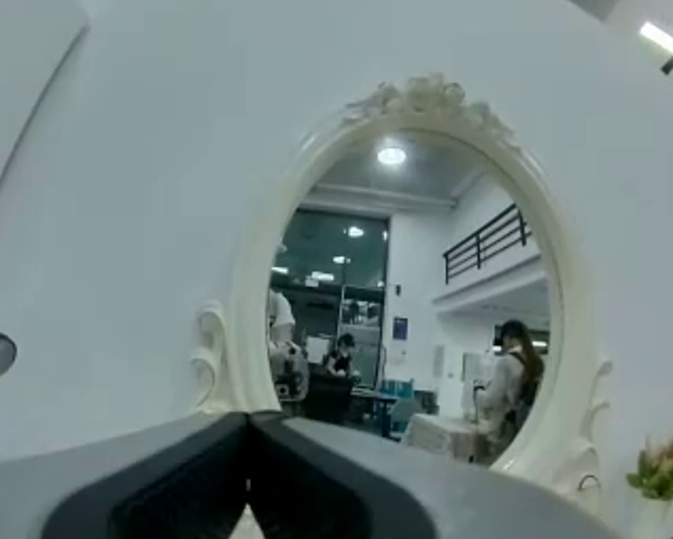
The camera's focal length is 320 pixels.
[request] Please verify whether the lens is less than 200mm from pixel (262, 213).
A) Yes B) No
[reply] B
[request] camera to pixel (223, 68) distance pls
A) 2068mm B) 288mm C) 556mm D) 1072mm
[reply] C
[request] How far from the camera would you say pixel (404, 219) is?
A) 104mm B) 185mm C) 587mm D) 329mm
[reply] C
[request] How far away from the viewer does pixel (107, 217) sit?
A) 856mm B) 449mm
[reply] B
